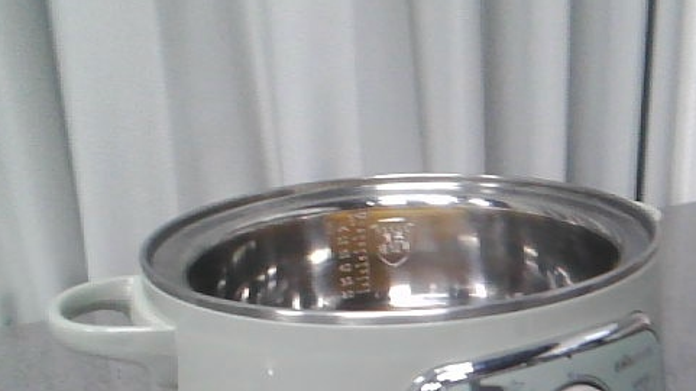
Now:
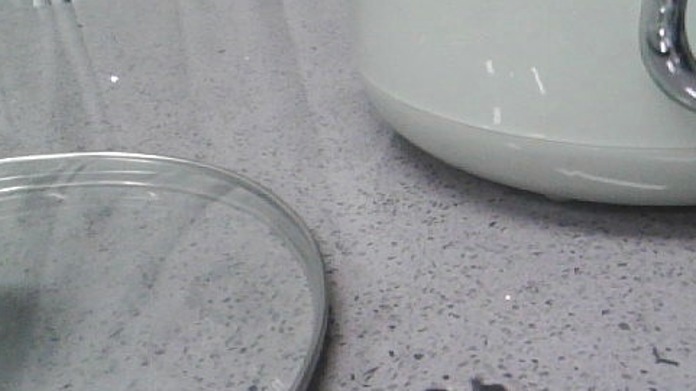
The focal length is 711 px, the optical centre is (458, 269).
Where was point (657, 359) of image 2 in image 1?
out of view
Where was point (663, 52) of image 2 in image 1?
out of view
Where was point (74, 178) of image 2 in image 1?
out of view
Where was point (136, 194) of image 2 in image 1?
out of view
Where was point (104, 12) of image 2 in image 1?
out of view
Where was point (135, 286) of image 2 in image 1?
out of view
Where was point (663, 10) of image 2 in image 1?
out of view
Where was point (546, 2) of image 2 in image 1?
out of view
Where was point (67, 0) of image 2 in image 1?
out of view
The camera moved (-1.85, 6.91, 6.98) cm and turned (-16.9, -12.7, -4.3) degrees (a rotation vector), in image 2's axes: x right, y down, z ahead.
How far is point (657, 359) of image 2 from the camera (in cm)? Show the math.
Match in image 1: out of view, so can't triangulate
Depth: about 20.0 cm
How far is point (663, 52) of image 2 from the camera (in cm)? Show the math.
Match in image 1: out of view, so can't triangulate
Depth: about 19.7 cm
